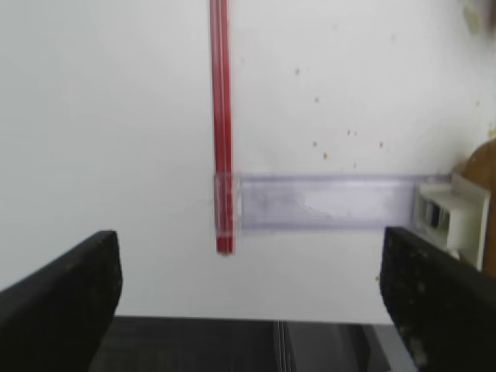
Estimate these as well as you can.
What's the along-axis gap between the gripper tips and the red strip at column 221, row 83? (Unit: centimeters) 12.5
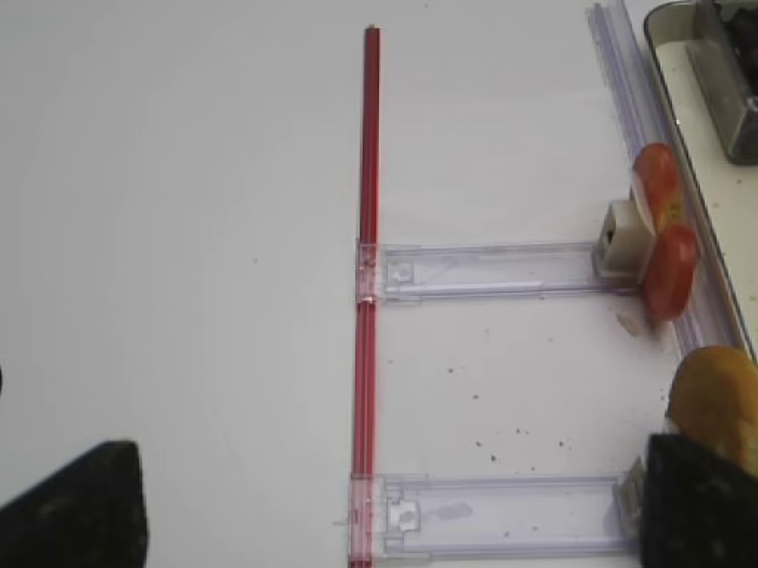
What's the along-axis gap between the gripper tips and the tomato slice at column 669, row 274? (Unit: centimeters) 22.0
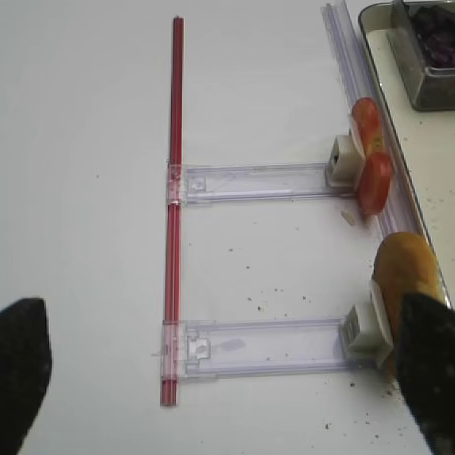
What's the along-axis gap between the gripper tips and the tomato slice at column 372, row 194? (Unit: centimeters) 22.7
